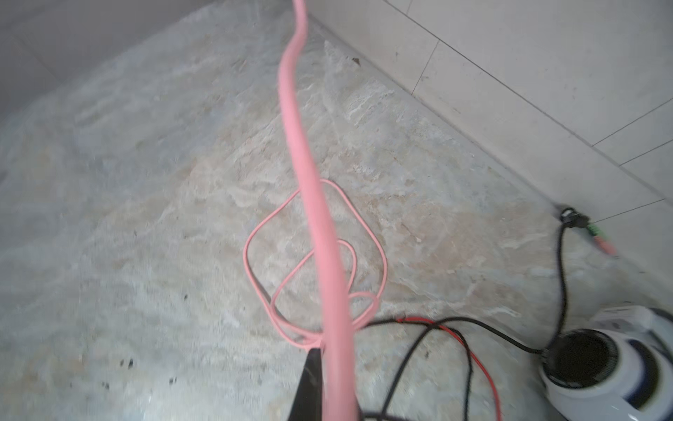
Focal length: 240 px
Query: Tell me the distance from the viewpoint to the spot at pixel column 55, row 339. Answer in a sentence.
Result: The depth of the spot at pixel column 55, row 339 is 9.7 inches.
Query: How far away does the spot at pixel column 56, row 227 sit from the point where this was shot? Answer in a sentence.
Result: The photo places the spot at pixel column 56, row 227 at a depth of 11.0 inches.
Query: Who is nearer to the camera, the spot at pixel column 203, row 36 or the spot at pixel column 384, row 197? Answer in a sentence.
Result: Of the spot at pixel column 203, row 36 and the spot at pixel column 384, row 197, nearest the camera position is the spot at pixel column 384, row 197.
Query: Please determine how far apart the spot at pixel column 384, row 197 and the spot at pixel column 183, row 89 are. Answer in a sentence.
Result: Measured in 3D, the distance from the spot at pixel column 384, row 197 to the spot at pixel column 183, row 89 is 13.2 inches.
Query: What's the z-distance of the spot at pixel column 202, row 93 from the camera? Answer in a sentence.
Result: Relative to the camera, the spot at pixel column 202, row 93 sits at a depth of 14.0 inches.
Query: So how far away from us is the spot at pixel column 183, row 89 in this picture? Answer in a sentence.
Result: The camera's distance to the spot at pixel column 183, row 89 comes out to 14.0 inches.
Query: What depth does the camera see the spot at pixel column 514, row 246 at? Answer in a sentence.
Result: The distance from the camera to the spot at pixel column 514, row 246 is 12.8 inches.
